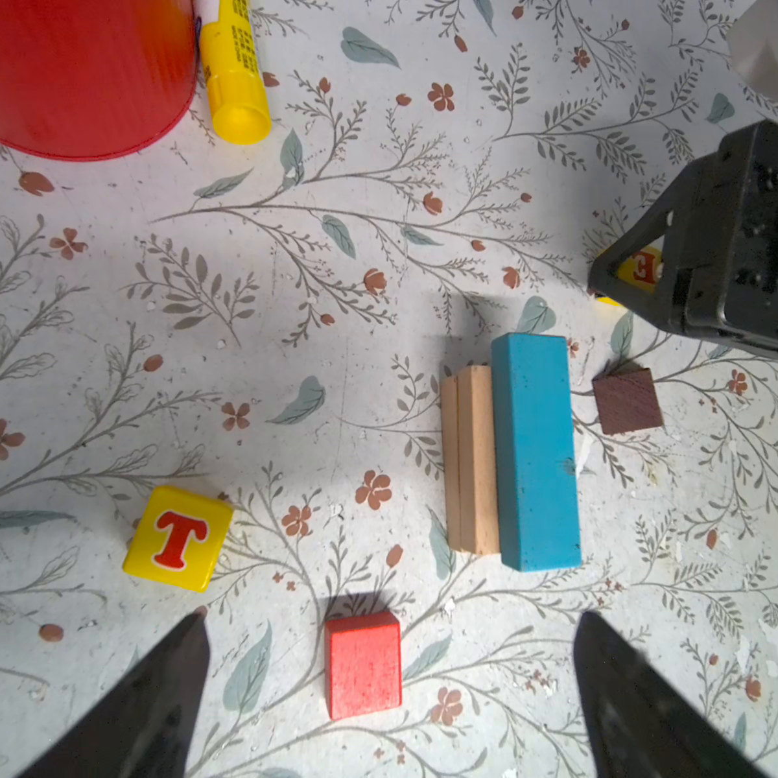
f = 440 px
Q1. Is it correct to say that the brown block at pixel (625, 393) sits farther from the camera than the yellow cube at pixel (184, 525)?
A1. Yes

Q2. Would a block dropped immediately to the image-left of the yellow cube at pixel (184, 525) crowd the space between the yellow cube at pixel (184, 525) and the small red cube at pixel (361, 638)?
A2. No

Q3. To place a cup beside the small red cube at pixel (361, 638) on the side away from the blue plank at pixel (539, 504), should it go right or left of the small red cube at pixel (361, 638) in the image?
A3. Left

Q4. If this photo were mirrored horizontally, which would appear on the left, the yellow cube at pixel (184, 525) or the brown block at pixel (625, 393)?
A4. The brown block

